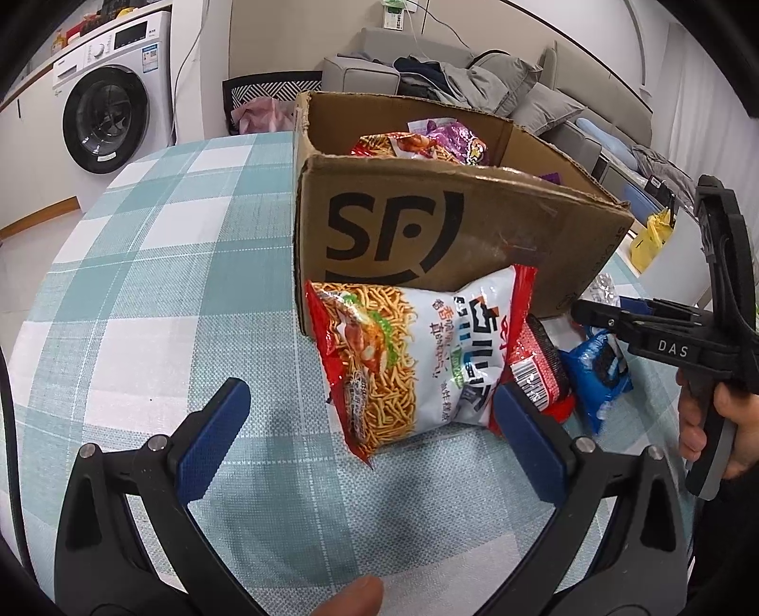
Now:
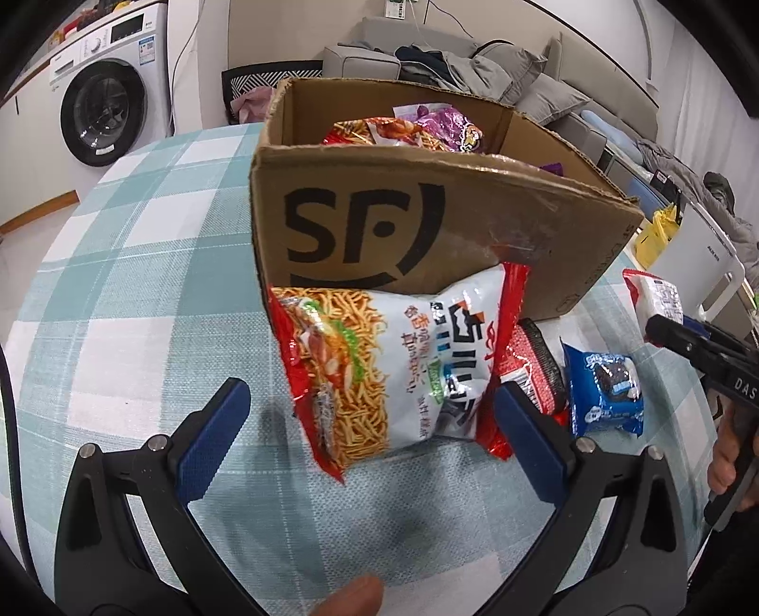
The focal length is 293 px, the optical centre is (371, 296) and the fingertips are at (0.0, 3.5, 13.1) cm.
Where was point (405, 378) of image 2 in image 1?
[432, 364]
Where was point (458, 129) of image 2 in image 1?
[464, 142]
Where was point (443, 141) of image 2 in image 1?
[453, 154]
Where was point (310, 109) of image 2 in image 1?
[322, 122]
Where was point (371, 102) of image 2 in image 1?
[386, 117]
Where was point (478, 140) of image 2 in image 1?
[482, 153]
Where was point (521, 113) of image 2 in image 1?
[520, 126]
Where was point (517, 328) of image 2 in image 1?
[524, 322]
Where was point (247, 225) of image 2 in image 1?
[266, 231]
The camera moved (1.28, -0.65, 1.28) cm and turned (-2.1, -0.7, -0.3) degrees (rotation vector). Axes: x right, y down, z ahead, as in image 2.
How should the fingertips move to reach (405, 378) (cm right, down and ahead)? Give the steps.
In image 1: (432, 364)
Lens distortion: small
With the camera's turn undone = (432, 364) rotated by (2.1, 0.7, 0.3) degrees = (435, 353)
Parallax in x = 435 − 405 = 30 px
Pixels from centre = 435 − 371 = 64 px
Depth = (focal length × move right − pixels from centre × move ahead) / parallax = (293 × 1.28 − 64 × 1.28) / 30 = (375.04 − 81.92) / 30 = 293.12 / 30 = 9.8 cm
Right of the camera = (x − centre x) × depth / focal length = (405 − 371) × 9.8 / 293 = 1.1 cm
Down from the camera = (y − centre y) × depth / focal length = (378 − 296) × 9.8 / 293 = 2.7 cm
From the fingertips = (right, down, depth) − fingertips = (1.1, 2.7, 9.8) − (0.0, 3.5, 13.1) = (1.1, -0.8, -3.3) cm
Between the fingers? maybe
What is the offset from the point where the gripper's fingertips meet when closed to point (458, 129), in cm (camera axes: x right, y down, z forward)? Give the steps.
In image 1: (464, 142)
Lens distortion: too large to triangulate
Depth ≈ 16.9 cm
Right of the camera ≈ 5.9 cm
Down from the camera ≈ -11.4 cm
From the fingertips = (right, down, depth) − fingertips = (5.9, -11.4, 16.9) − (0.0, 3.5, 13.1) = (5.9, -14.9, 3.8) cm
Between the fingers? no
